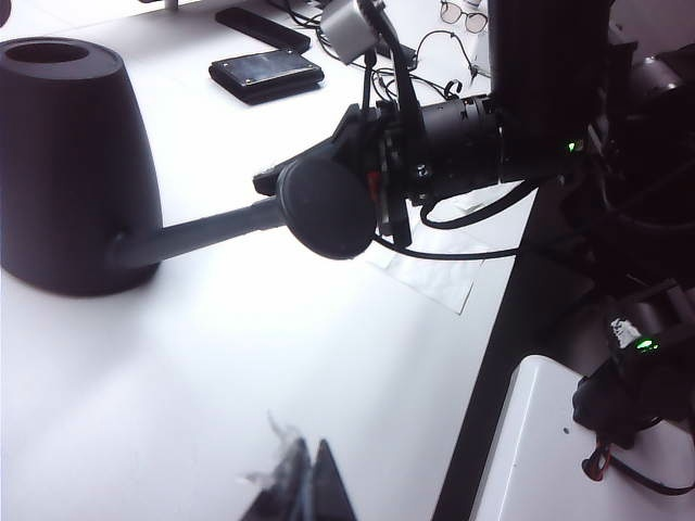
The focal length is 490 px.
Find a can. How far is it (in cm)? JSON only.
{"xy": [66, 163], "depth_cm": 33.9}
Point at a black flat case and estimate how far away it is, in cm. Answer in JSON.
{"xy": [266, 75], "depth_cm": 72.7}
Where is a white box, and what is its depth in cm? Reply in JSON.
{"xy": [543, 434], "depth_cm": 43.7}
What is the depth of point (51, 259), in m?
0.377
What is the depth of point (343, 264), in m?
0.525
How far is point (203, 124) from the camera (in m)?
0.638
